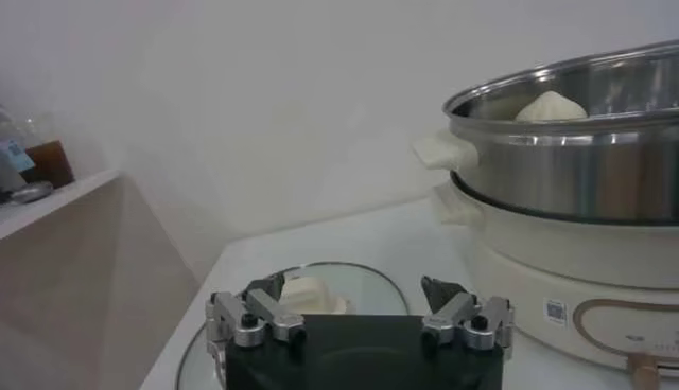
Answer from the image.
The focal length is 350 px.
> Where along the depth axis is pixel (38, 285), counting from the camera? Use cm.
79 cm
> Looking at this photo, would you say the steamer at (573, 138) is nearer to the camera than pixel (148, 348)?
yep
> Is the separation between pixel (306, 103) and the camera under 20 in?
nope
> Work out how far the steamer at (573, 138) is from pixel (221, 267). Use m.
0.59 m
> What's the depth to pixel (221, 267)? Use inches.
25 in
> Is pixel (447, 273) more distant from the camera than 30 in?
nope
